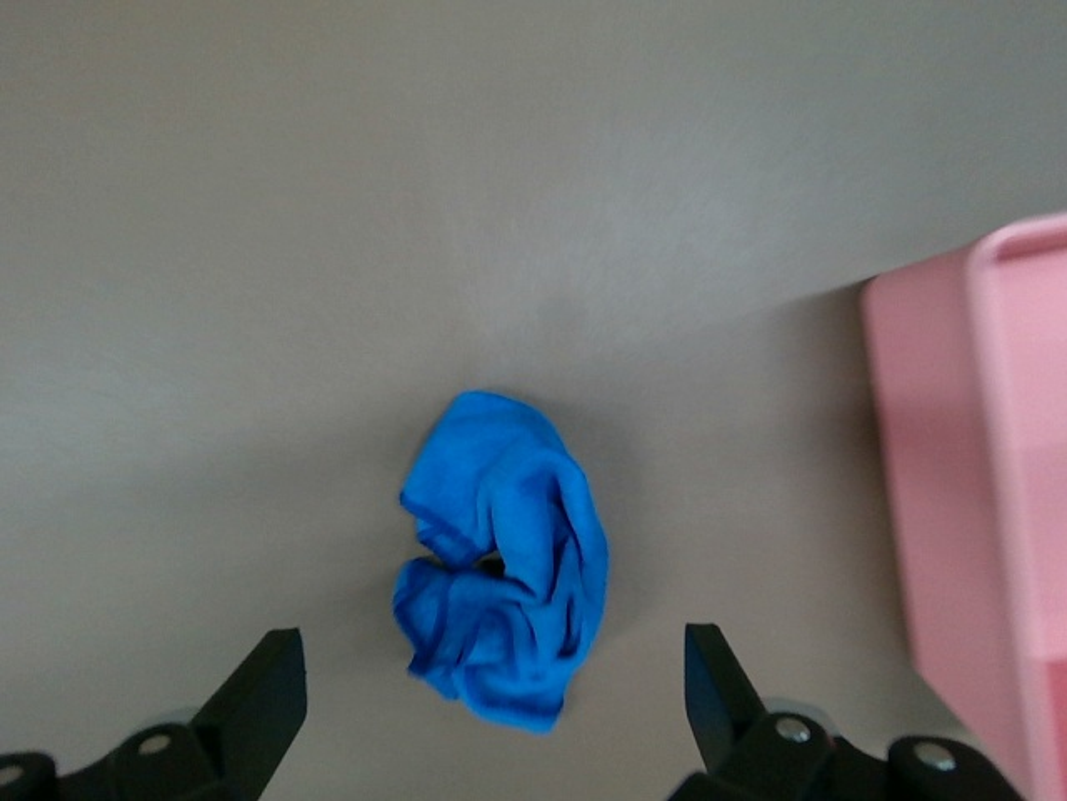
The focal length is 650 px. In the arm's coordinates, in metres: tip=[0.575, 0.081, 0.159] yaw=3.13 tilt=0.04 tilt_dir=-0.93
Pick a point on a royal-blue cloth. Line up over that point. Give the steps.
Royal-blue cloth: at (494, 488)
Where the gripper would land: (516, 517)
Gap right in the image ~ -0.010 m
Gap up in the image ~ 0.011 m
Image right, in the arm's axes = (cos(yaw), sin(yaw)) = (cos(3.13), sin(3.13)) = (-1.000, 0.012)
Image up, in the arm's axes = (-sin(yaw), cos(yaw)) = (-0.012, -1.000)
Move = gap right * image right + gap up * image up = -0.010 * (-1.000, 0.012) + 0.011 * (-0.012, -1.000) = (0.010, -0.011) m
Goal = tip + move = (0.575, 0.081) + (0.010, -0.011) = (0.585, 0.070) m
Length of the move = sqrt(0.010**2 + (-0.011)**2) = 0.015 m
Lined up already (within 0.02 m)? 0.015 < 0.02, so yes
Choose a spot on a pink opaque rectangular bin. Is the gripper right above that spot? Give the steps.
Pink opaque rectangular bin: at (964, 324)
Where the gripper would land: (516, 517)
Gap right in the image ~ 0.170 m
Gap up in the image ~ 0.081 m
Image right, in the arm's axes = (cos(yaw), sin(yaw)) = (cos(3.13), sin(3.13)) = (-1.000, 0.012)
Image up, in the arm's axes = (-sin(yaw), cos(yaw)) = (-0.012, -1.000)
Move = gap right * image right + gap up * image up = 0.170 * (-1.000, 0.012) + 0.081 * (-0.012, -1.000) = (-0.171, -0.079) m
Goal = tip + move = (0.575, 0.081) + (-0.171, -0.079) = (0.404, 0.002) m
Length of the move = sqrt((-0.171)**2 + (-0.079)**2) = 0.188 m
Lined up (within 0.02 m)? 0.188 >= 0.02, so no
